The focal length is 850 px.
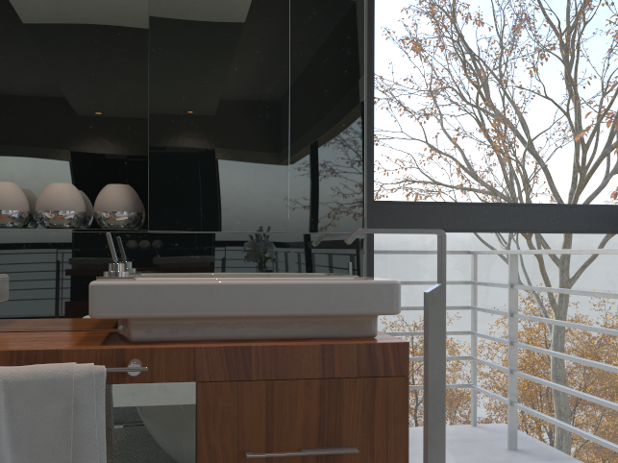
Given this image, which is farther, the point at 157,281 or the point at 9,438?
the point at 157,281

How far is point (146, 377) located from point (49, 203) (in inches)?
27.8

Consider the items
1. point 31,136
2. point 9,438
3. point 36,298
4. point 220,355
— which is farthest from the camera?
point 31,136

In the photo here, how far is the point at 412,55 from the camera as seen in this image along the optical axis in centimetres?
512

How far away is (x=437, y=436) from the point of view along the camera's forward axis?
2250 millimetres

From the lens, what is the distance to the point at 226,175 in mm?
2441

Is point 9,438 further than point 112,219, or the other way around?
point 112,219

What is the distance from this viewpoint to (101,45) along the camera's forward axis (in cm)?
263

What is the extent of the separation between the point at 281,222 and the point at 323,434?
2.26ft

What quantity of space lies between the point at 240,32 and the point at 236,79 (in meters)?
0.13

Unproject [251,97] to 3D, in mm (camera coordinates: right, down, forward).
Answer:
(-163, -381, 2457)

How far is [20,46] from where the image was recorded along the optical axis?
8.50ft

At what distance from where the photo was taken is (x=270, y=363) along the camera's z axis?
1997mm

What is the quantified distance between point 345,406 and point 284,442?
17 cm

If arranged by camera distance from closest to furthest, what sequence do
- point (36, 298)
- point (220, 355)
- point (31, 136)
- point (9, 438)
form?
point (9, 438), point (220, 355), point (36, 298), point (31, 136)

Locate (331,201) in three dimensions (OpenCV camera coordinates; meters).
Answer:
(0.07, -0.09, 2.51)

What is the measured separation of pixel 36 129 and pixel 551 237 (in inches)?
136

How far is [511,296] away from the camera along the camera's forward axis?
8141 mm

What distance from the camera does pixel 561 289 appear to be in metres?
7.72

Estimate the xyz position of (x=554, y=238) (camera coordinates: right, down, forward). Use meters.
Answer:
(1.50, 0.04, 5.15)

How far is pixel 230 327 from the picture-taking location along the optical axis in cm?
209

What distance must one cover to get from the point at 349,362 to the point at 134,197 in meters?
0.85

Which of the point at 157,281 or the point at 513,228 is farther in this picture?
the point at 513,228
